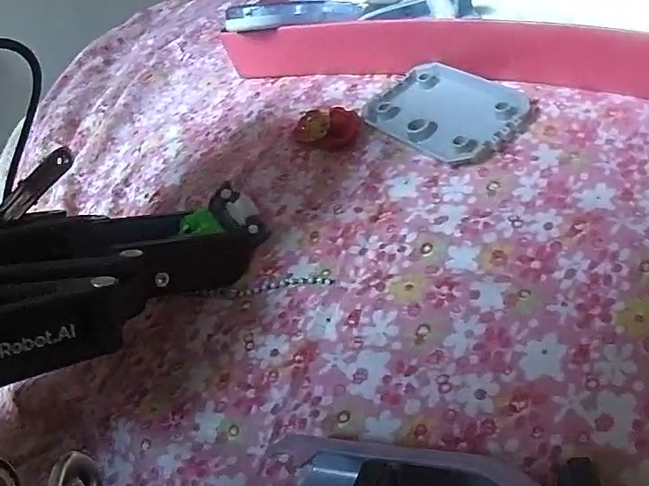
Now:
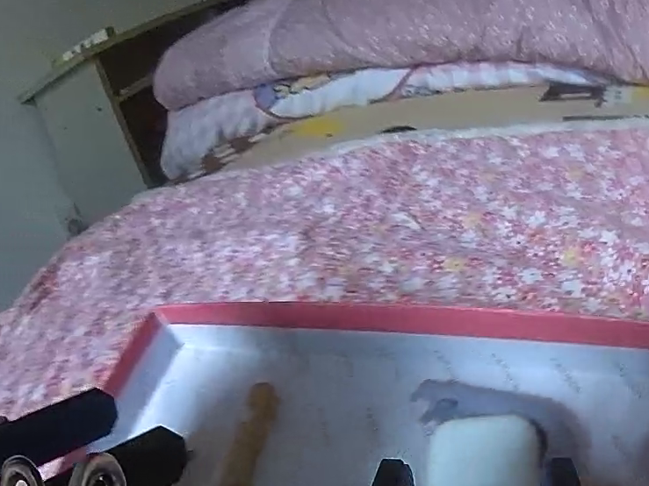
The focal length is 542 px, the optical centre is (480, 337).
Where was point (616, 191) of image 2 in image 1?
out of view
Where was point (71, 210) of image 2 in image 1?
hidden
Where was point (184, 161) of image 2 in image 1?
out of view
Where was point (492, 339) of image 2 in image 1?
out of view
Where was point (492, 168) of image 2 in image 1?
out of view
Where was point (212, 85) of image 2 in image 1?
out of view
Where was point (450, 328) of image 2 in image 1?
out of view
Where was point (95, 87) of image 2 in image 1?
out of view
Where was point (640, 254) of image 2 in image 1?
out of view
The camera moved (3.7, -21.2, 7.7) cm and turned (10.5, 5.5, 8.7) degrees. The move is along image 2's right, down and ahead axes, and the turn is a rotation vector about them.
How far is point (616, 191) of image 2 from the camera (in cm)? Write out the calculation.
Match in image 1: out of view, so can't triangulate
Depth by eye: about 37.7 cm
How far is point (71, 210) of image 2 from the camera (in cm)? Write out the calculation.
Match in image 1: hidden, so can't triangulate
Depth by eye: about 129.6 cm
